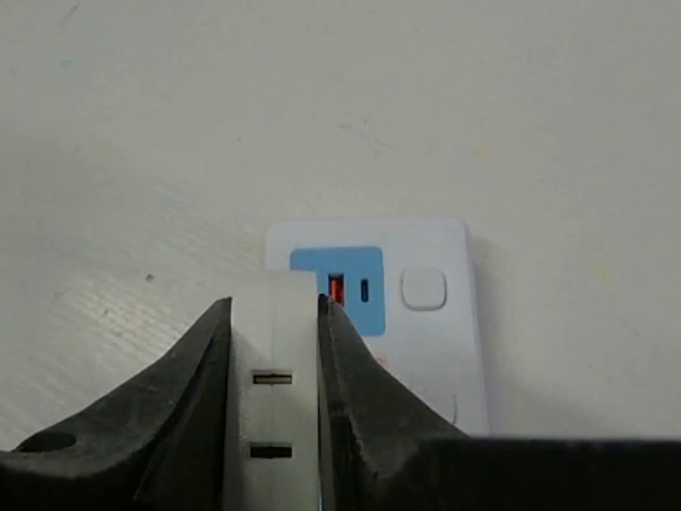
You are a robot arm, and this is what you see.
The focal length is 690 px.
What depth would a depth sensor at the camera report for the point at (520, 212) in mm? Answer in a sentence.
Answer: It's 290mm away.
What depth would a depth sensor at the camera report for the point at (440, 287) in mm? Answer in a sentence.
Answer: It's 246mm away.
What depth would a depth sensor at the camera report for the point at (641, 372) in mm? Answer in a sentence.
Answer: It's 262mm away.
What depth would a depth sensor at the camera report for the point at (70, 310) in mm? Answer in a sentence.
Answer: It's 281mm away.
